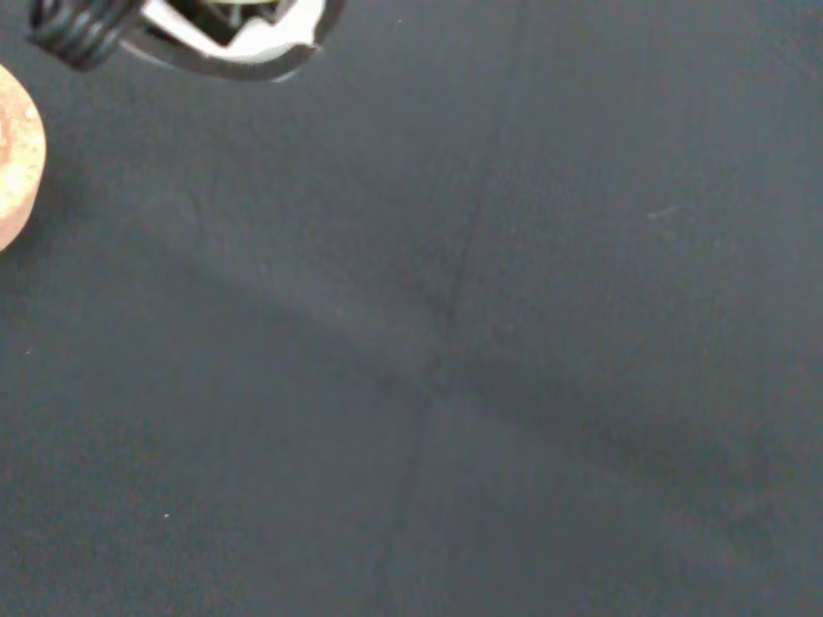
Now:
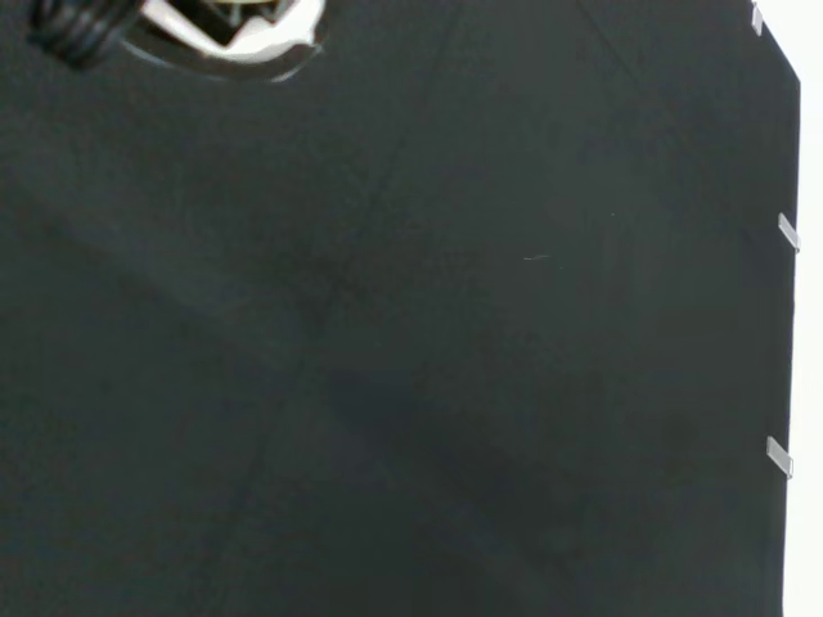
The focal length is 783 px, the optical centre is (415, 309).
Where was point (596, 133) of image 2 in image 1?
[699, 75]
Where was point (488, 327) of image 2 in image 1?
[621, 293]
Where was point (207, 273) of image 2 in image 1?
[331, 286]
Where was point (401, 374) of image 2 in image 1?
[540, 355]
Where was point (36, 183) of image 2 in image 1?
[162, 231]
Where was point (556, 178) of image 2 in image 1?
[665, 129]
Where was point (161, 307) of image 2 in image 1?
[294, 326]
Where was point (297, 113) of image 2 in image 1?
[388, 119]
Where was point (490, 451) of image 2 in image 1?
[650, 420]
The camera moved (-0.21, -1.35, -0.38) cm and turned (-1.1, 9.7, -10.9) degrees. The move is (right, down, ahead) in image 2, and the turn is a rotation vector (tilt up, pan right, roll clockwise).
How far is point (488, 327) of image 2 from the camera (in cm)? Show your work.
Same point in image 1: (621, 293)
Lens distortion: small
With the camera's turn undone = (621, 293) rotated by (1.1, -9.7, 10.9) degrees = (486, 304)
Disparity in y = 304 − 327 = -23 px
Pixels from centre = 304 − 309 = -5 px
Depth = (focal length × move down − pixels from centre × move ahead) ÷ disparity = (783 × (-1.35) − (-5) × (-0.38)) ÷ (-23) = (-1057.05 − 1.9) ÷ (-23) = -1058.95 ÷ (-23) = 46.0 cm
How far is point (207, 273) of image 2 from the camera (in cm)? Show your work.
Same point in image 1: (331, 286)
Lens distortion: small
With the camera's turn undone = (331, 286) rotated by (1.1, -9.7, 10.9) degrees = (201, 241)
Disparity in y = 241 − 273 = -32 px
Pixels from centre = 241 − 309 = -68 px
Depth = (focal length × move down − pixels from centre × move ahead) ÷ disparity = (783 × (-1.35) − (-68) × (-0.38)) ÷ (-32) = (-1057.05 − 25.84) ÷ (-32) = -1082.89 ÷ (-32) = 33.8 cm
